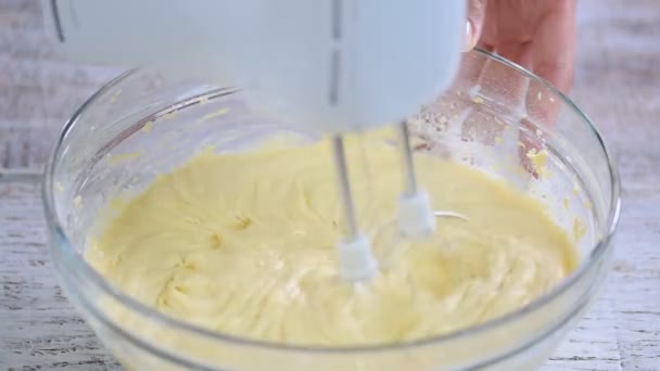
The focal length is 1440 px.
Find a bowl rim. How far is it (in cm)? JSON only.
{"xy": [289, 347], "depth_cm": 54.3}
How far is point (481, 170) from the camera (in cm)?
74.1
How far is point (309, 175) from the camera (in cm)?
73.0
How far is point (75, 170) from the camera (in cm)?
67.5
